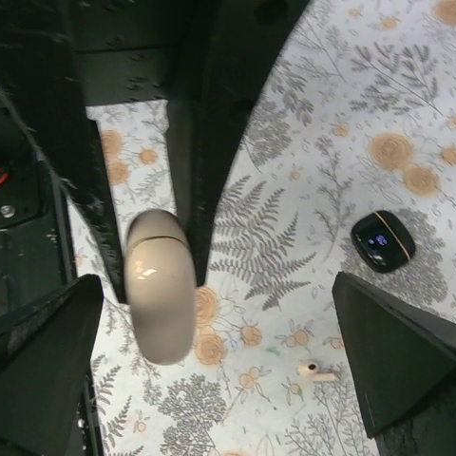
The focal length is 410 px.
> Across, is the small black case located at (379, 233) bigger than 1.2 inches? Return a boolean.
true
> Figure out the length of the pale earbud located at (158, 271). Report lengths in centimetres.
approximately 5.4 centimetres
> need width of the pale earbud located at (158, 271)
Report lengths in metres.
approximately 0.022 metres
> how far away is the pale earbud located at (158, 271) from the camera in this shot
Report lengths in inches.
approximately 5.1 inches
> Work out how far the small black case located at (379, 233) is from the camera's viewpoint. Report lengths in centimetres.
approximately 35.2 centimetres
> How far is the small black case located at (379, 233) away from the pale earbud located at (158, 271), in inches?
approximately 10.8 inches
